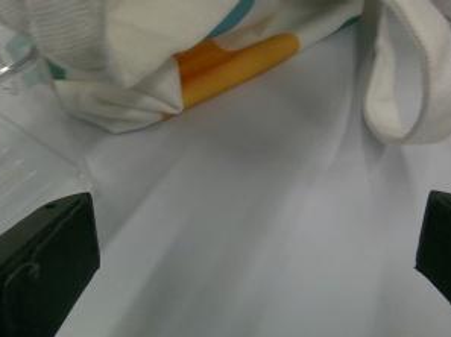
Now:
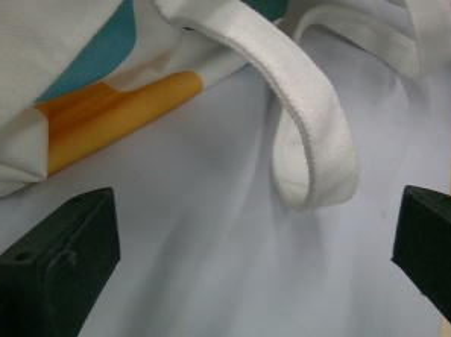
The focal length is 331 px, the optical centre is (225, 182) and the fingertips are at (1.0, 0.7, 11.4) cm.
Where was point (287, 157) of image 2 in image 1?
[378, 110]
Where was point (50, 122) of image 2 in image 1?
[180, 68]
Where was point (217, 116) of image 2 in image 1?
[312, 74]
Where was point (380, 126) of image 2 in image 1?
out of view
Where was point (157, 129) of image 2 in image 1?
[259, 84]
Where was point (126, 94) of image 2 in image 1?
[233, 53]
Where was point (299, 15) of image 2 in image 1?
out of view
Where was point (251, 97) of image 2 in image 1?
[340, 60]
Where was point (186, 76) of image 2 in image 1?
[285, 38]
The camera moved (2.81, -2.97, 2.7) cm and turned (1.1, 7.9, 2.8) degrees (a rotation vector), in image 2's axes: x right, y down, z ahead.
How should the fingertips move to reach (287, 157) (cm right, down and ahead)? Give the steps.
Same point in image 1: (378, 110)
Lens distortion: small
Corrected for the turn = (378, 110) rotated by (-1.1, -7.9, -2.8) degrees = (322, 114)
Shift in y = 114 - 157 = -43 px
Pixels from centre = 114 - 182 = -68 px
Depth = (focal length * move down - pixels from centre * move ahead) / shift = (331 * (-2.97) - (-68) * 2.7) / (-43) = (-983.07 - (-183.6)) / (-43) = -799.47 / (-43) = 18.6 cm
Right of the camera = (x - centre x) * depth / focal length = (287 - 225) * 18.6 / 331 = 3.5 cm
Down from the camera = (y - centre y) * depth / focal length = (157 - 182) * 18.6 / 331 = -1.4 cm
Offset = (right, down, depth) - fingertips = (3.5, -1.4, 18.6) - (1.0, 0.7, 11.4) = (2.5, -2.1, 7.2) cm
Between the fingers? no
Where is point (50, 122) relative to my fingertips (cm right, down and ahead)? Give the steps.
Same point in image 1: (180, 68)
Lens distortion: small
Corrected for the turn = (180, 68) rotated by (-1.1, -7.9, -2.8) degrees = (127, 75)
Shift in x = 127 - 50 = 77 px
Pixels from centre = 127 - 225 = -98 px
Depth = (focal length * move right - pixels from centre * move ahead) / shift = (331 * 2.81 - (-98) * 2.7) / 77 = (930.11 - (-264.6)) / 77 = 1194.71 / 77 = 15.5 cm
Right of the camera = (x - centre x) * depth / focal length = (50 - 225) * 15.5 / 331 = -8.2 cm
Down from the camera = (y - centre y) * depth / focal length = (122 - 182) * 15.5 / 331 = -2.8 cm
Offset = (right, down, depth) - fingertips = (-8.2, -2.8, 15.5) - (1.0, 0.7, 11.4) = (-9.2, -3.5, 4.1) cm
Between the fingers? no
